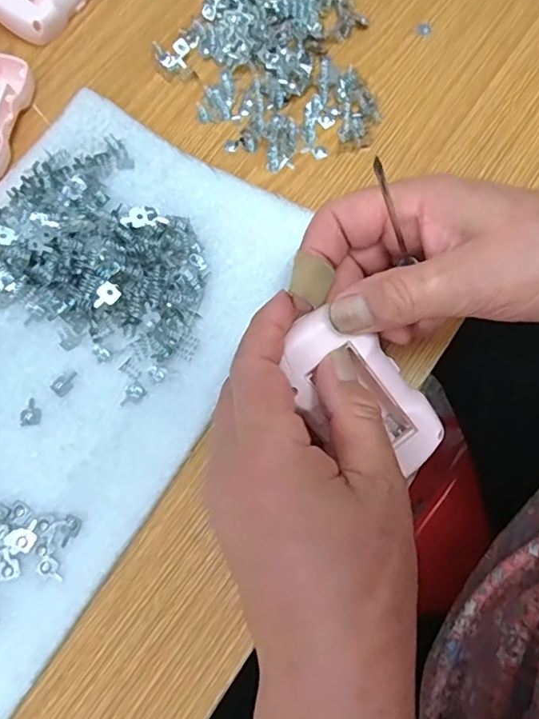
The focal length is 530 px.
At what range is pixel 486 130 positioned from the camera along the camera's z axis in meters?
0.312

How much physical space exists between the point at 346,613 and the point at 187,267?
0.184m

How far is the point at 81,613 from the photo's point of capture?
262 mm

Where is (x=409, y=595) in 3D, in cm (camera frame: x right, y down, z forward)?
(4.8, 8.0, 18.5)

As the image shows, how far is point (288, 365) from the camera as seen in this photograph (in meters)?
0.229

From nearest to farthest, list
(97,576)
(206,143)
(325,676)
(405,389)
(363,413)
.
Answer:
(325,676) → (363,413) → (405,389) → (97,576) → (206,143)

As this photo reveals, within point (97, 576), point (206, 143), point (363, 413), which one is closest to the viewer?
point (363, 413)

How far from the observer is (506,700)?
0.906 feet

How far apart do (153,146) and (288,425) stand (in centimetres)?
20.9

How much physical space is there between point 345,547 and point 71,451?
0.160m

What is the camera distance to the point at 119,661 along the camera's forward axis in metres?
0.262

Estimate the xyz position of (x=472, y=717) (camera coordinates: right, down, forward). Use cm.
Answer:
(11.1, 19.3, 29.7)

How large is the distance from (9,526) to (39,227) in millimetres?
152

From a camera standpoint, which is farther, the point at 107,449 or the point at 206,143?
the point at 206,143

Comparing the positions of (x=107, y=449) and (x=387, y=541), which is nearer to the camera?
(x=387, y=541)

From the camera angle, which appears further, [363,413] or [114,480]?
[114,480]

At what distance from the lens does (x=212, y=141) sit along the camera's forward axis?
32.2cm

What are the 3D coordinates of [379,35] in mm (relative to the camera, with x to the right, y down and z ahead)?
(74, -219, 335)

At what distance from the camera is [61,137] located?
0.319 metres

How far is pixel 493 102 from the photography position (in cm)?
31.6

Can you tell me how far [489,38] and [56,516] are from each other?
0.387m

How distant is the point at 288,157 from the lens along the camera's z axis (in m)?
0.314

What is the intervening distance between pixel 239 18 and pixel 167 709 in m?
0.391
